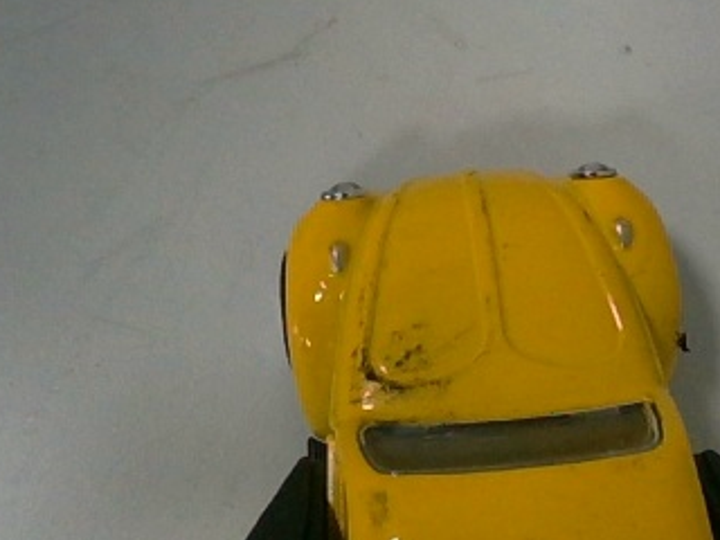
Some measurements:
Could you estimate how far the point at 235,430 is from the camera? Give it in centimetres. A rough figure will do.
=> approx. 12 centimetres
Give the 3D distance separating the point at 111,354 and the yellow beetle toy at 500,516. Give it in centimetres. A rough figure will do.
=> approx. 6 centimetres
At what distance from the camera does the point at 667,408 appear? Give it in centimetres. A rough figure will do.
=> approx. 9 centimetres
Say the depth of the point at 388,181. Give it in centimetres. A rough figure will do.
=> approx. 13 centimetres
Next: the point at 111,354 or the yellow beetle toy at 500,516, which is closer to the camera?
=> the yellow beetle toy at 500,516
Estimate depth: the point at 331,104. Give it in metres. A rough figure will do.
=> approx. 0.14 metres
